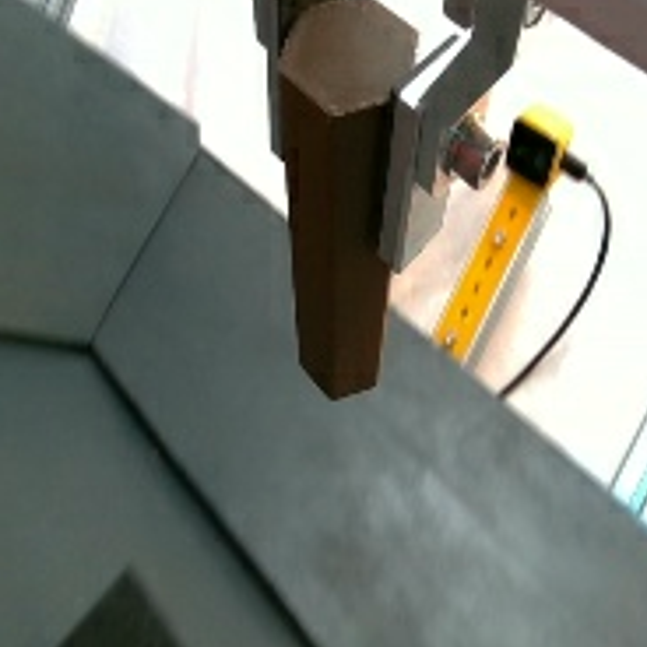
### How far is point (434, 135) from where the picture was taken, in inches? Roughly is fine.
~4 inches

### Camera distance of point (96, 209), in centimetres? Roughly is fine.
~46 centimetres

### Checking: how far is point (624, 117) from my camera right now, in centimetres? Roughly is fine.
~52 centimetres

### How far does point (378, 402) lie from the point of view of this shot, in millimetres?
~419 millimetres

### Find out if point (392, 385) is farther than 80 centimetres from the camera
no

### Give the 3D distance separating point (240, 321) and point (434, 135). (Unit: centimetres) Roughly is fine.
~36 centimetres

